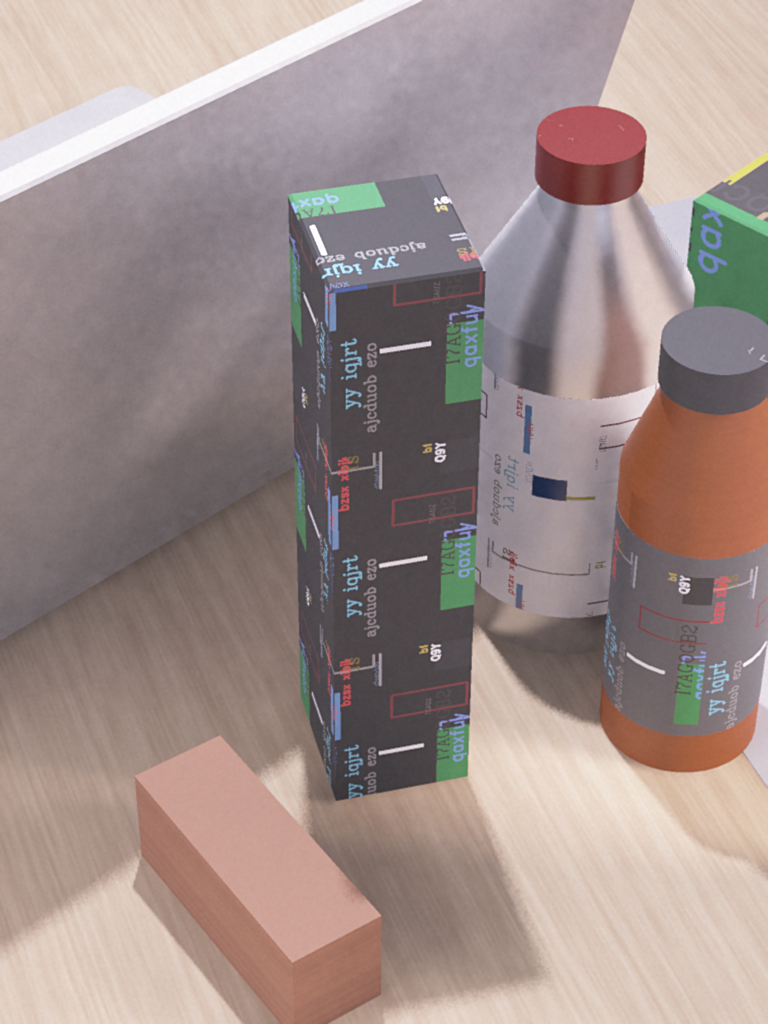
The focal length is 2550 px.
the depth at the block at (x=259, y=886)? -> 66.2 cm
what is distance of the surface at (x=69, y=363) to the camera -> 68.9 cm
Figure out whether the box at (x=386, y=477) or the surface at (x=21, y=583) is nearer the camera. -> the box at (x=386, y=477)
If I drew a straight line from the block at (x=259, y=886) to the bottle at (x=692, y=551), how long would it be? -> 14.5 cm
